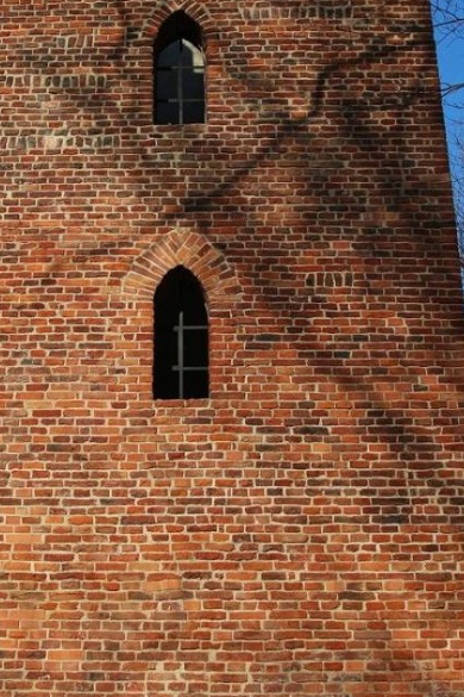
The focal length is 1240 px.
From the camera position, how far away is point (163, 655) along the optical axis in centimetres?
863

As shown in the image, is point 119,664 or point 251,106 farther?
point 251,106

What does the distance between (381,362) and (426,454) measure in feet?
2.55

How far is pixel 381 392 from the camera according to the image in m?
9.41

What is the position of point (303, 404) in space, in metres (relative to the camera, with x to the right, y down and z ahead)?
(0.54, 0.42, 9.33)

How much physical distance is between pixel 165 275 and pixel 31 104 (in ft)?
6.46

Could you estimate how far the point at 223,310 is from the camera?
9.62m

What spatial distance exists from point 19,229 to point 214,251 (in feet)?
5.20

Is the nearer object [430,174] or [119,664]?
[119,664]

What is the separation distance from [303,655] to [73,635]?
5.29 ft

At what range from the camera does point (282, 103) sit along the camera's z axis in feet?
33.9

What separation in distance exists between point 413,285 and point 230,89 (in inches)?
90.2

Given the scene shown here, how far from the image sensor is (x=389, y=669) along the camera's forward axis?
8.69m

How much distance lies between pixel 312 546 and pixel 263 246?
242 cm

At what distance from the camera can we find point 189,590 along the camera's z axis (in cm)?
879

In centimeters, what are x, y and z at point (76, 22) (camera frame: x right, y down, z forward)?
(-135, -283, 1063)

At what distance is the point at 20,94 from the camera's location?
33.9 ft

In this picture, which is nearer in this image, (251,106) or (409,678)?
(409,678)

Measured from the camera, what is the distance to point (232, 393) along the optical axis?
934cm

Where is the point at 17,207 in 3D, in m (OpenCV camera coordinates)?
(-1.74, -1.14, 9.94)

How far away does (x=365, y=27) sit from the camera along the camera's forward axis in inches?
420
